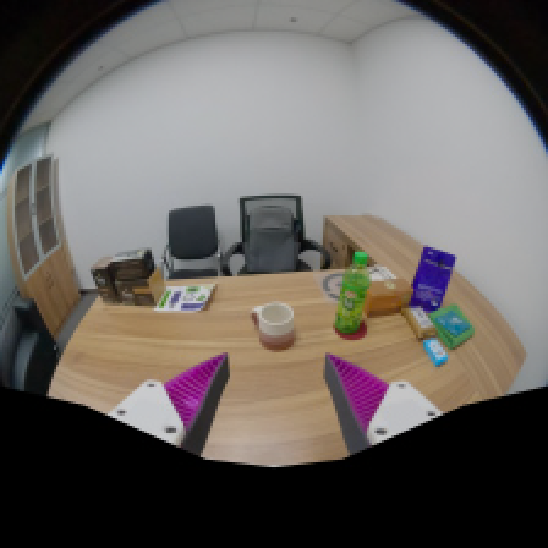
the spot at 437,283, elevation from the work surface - 10 cm
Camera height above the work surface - 38 cm
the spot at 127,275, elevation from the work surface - 12 cm
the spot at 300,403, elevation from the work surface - 0 cm
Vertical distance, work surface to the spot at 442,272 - 13 cm
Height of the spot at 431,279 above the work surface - 10 cm
